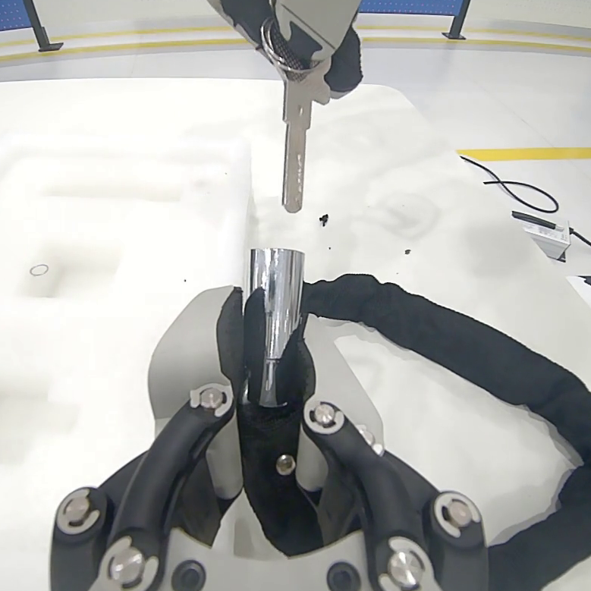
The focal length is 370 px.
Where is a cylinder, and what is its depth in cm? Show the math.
Pixel: (275, 284)
Edges: (268, 407), (275, 249)
Size in pixels = sqrt((275 - 268)**2 + (407 - 249)**2) = 158 px
True size ~ 5.1 cm
Distance = focal length * true size / size in pixels = 370 * 5.1 / 158 = 11.9 cm
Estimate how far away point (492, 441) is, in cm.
19.5
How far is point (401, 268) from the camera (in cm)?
27.8
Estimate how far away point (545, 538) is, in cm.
15.8
